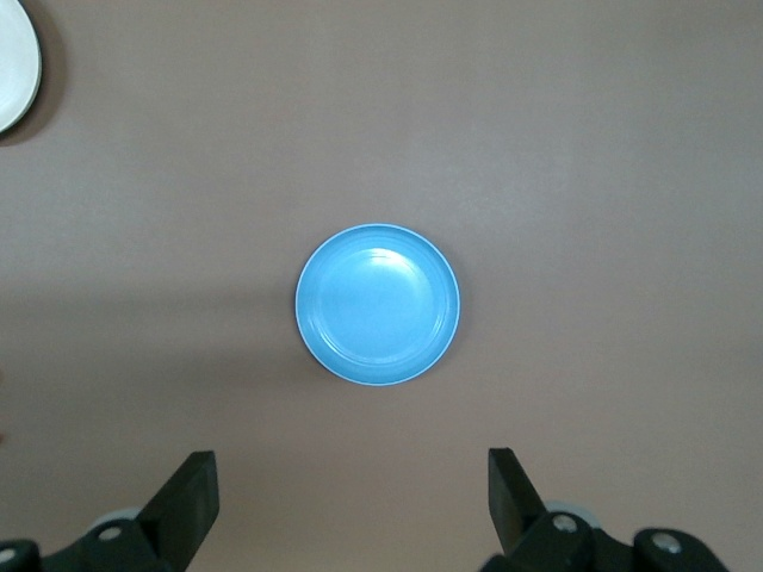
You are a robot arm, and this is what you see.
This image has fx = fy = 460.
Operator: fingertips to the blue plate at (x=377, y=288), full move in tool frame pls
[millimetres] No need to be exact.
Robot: 6 millimeters right, 11 millimeters up and 410 millimeters forward in the hand's frame.
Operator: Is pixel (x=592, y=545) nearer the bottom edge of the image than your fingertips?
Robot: Yes.
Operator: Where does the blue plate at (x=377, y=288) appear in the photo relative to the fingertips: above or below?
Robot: The blue plate at (x=377, y=288) appears above the fingertips in the photo.
